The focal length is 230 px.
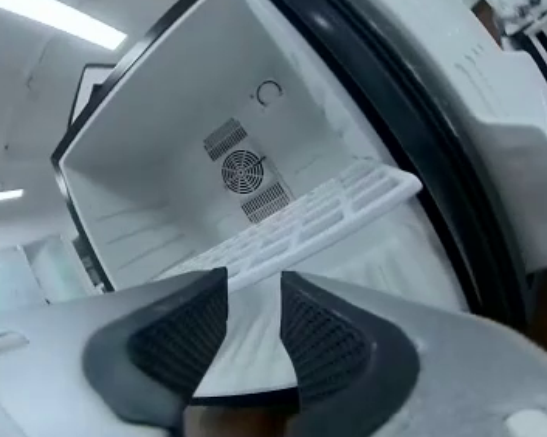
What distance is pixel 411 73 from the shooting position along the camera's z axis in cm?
11.5

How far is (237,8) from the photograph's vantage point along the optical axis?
0.184 metres

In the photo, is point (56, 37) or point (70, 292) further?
point (70, 292)

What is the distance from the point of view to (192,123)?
382 millimetres

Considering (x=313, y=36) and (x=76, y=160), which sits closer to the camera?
(x=313, y=36)

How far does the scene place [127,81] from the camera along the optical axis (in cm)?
20.9

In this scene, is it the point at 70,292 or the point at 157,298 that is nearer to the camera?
the point at 157,298

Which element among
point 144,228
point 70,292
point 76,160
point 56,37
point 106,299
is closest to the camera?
point 106,299

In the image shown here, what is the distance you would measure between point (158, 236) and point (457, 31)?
21.35 inches

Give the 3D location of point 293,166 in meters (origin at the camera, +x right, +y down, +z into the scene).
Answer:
(0.035, -0.087, 0.390)

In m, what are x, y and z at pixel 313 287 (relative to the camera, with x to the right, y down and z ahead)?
(0.016, 0.028, 0.098)

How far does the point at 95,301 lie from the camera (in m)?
0.068

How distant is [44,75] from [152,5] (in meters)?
1.351

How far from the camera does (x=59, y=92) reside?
1692 mm

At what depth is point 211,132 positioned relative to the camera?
0.407 m

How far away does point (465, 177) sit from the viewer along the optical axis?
0.127 meters

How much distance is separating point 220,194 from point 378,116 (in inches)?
13.15

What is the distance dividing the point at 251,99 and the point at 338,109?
230 mm

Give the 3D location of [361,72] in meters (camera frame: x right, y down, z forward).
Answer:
(0.062, -0.094, 0.132)

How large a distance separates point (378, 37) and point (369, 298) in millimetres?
145

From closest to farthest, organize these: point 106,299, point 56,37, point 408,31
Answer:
point 106,299
point 408,31
point 56,37

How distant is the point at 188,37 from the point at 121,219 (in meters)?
0.292

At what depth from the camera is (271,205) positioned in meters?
0.420
